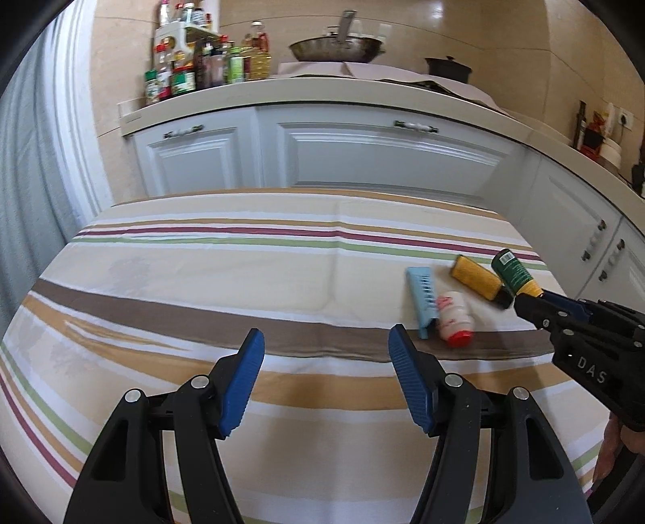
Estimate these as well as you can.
Between the point at (167, 371) and the point at (207, 248), the nearer to the camera turns out to be the point at (167, 371).
The picture puts the point at (398, 238) at a depth of 26.7 centimeters.
In this photo, of the point at (401, 306) and the point at (480, 263), the more distant one is the point at (480, 263).
The estimated depth of the point at (165, 338) from the camera is 15.8 centimeters.
Relative to the camera, the point at (190, 186) sits at a depth of 60.4 centimeters.
The vector from the point at (398, 238) to the point at (480, 263) has a length of 10.0 centimeters.
